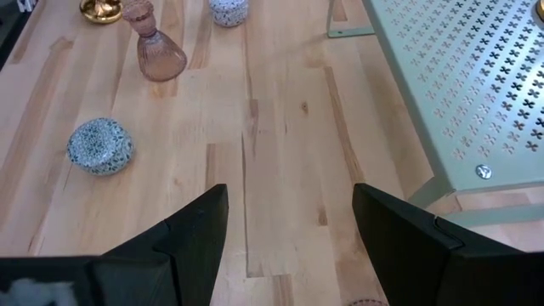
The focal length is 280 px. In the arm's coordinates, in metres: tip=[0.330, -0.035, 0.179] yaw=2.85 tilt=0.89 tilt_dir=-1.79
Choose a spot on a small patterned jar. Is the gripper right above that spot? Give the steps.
Small patterned jar: at (100, 147)
Spot straight below the gripper: (297, 268)
Error right in the image ~ -0.208 m
Error up in the image ~ 0.115 m
Image right, in the arm's axes = (cos(yaw), sin(yaw)) = (cos(2.85), sin(2.85)) = (-0.958, 0.287)
Image up, in the arm's axes = (-sin(yaw), cos(yaw)) = (-0.287, -0.958)
Move = error right * image right + error up * image up = -0.208 * (-0.958, 0.287) + 0.115 * (-0.287, -0.958) = (0.166, -0.170) m
New position = tip + move = (0.330, -0.035) + (0.166, -0.170) = (0.496, -0.205) m
Length of the move = sqrt(0.166**2 + (-0.170)**2) = 0.238 m
Lined up (within 0.02 m)? 0.238 >= 0.02, so no
